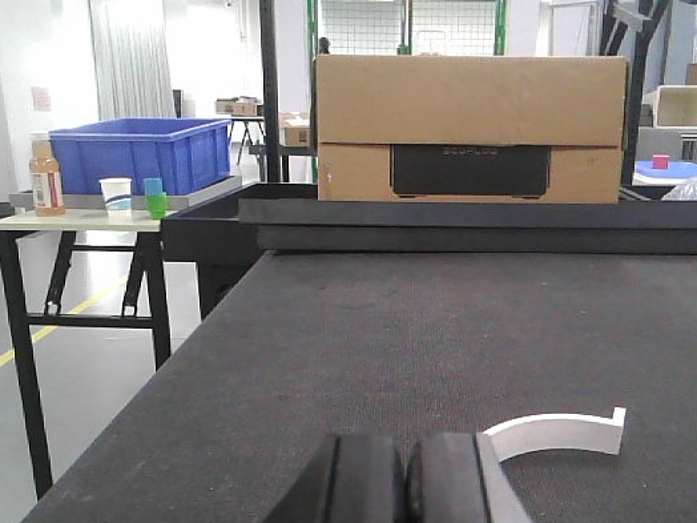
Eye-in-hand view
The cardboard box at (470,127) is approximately 0.22 m in width.
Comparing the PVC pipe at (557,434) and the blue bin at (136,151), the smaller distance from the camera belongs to the PVC pipe.
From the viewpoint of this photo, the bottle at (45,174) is 1.48 m away.
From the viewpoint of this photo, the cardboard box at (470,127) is 0.99 m away.
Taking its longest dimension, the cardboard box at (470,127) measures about 0.47 m.
